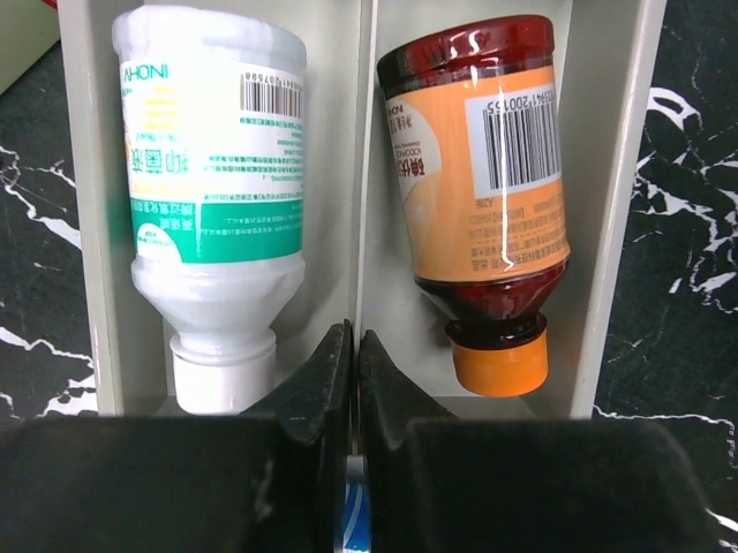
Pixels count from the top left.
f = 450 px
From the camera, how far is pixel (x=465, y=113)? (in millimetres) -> 103 millimetres
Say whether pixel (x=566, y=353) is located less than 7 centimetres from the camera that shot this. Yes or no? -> no
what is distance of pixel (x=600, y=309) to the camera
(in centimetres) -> 12.8 centimetres
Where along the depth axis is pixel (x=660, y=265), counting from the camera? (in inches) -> 6.4 inches
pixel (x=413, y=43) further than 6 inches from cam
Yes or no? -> no
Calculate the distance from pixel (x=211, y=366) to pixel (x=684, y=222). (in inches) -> 6.6 inches
